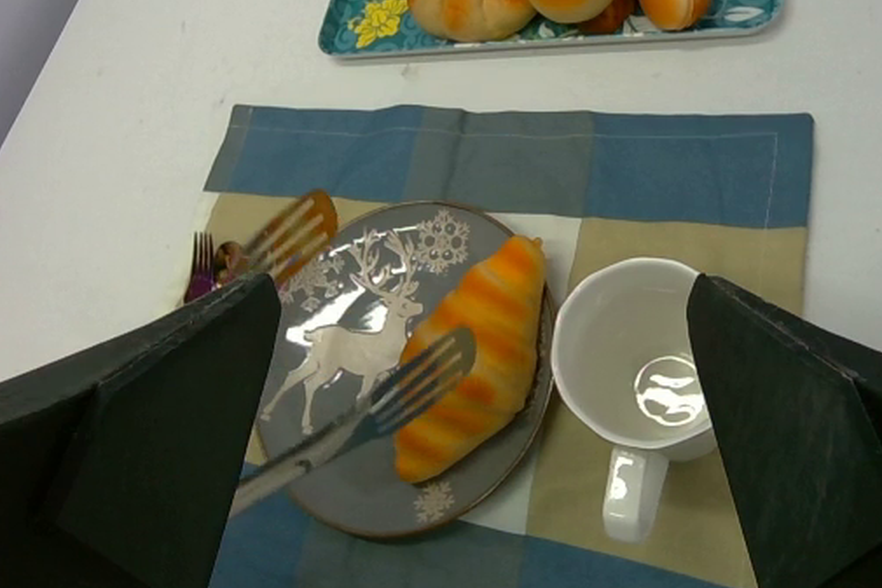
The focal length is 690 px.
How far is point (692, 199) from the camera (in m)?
0.430
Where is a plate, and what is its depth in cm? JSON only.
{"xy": [362, 492], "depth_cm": 41.2}
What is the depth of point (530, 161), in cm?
48.6
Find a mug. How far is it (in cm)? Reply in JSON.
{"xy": [641, 362], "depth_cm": 35.6}
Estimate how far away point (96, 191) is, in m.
0.641
